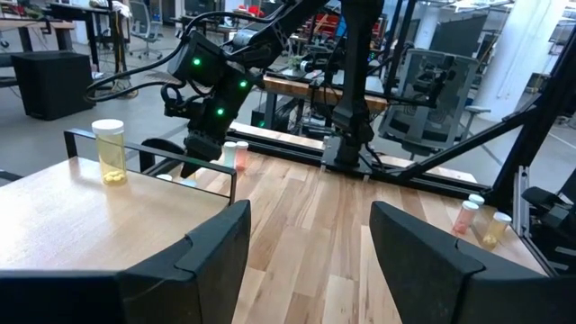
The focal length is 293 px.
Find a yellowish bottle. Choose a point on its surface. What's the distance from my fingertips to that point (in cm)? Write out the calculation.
Where the fingertips would meet: pixel (316, 215), depth ≈ 11.0 cm
Yellowish bottle: pixel (111, 150), depth ≈ 28.1 cm
Ahead = object depth − fingertip depth = 28.1 − 11.0 = 17.1 cm
Right of the fingertips ≈ -18.4 cm
Down from the fingertips ≈ -3.2 cm
Distance = √(ahead² + right² + down²) = √(17.1² + (-18.4)² + (-3.2)²) = 25.3 cm
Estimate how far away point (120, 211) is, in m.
0.265
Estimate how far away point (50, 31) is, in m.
2.938
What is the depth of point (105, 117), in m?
2.957
